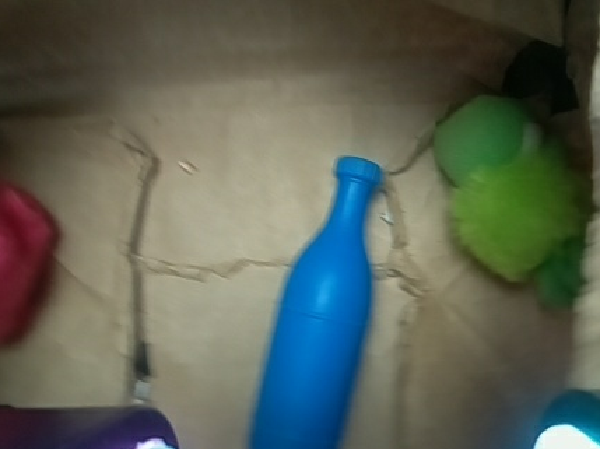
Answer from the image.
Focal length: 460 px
[request] Is the yellow-green ball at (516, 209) slimmer than 0.06 m?
A. No B. Yes
[reply] B
[request] Work out the camera-relative left/right, up/down and forward/back move that takes the yellow-green ball at (516, 209) to the spot where the blue bottle at (312, 365) is.
A. left: 0.06 m, down: 0.05 m, forward: 0.01 m B. left: 0.06 m, up: 0.05 m, forward: 0.01 m C. right: 0.06 m, up: 0.05 m, forward: 0.01 m D. right: 0.06 m, down: 0.05 m, forward: 0.01 m
[reply] A
